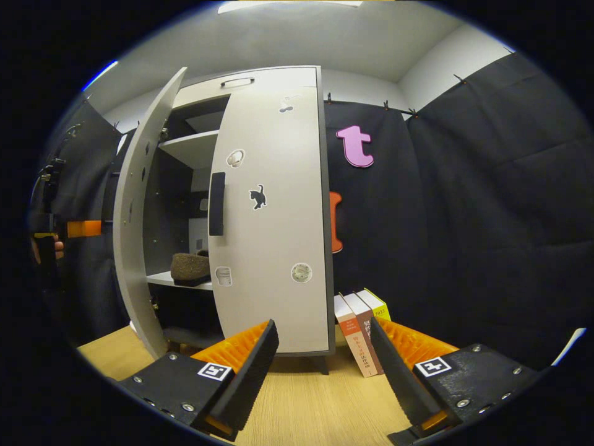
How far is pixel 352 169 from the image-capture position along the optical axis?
0.91 meters

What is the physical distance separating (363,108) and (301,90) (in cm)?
70.9

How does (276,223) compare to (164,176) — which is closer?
(276,223)

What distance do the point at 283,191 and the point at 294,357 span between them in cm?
53.1

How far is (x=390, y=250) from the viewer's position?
34.08 inches

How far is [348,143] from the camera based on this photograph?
0.91m

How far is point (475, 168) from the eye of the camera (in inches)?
21.36

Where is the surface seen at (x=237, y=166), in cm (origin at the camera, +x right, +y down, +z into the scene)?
(-13.8, -14.3, 41.9)

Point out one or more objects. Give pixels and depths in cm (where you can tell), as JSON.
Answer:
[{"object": "wooden floor", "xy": [306, 409]}, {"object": "brown fuzzy shoe", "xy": [190, 267], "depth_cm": 42.1}, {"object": "grey shoe cabinet", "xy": [269, 80], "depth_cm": 46.1}]

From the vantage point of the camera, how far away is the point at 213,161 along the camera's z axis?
16.62 inches

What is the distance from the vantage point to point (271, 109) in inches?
17.16

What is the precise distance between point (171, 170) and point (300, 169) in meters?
0.47

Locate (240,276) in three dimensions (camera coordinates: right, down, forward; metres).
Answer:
(-0.124, 0.129, 0.399)

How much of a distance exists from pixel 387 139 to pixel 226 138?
876mm

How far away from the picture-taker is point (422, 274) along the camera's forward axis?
81.8 cm

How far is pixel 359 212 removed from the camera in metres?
0.90

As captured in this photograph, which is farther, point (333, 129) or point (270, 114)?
point (333, 129)

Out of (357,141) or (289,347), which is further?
(357,141)
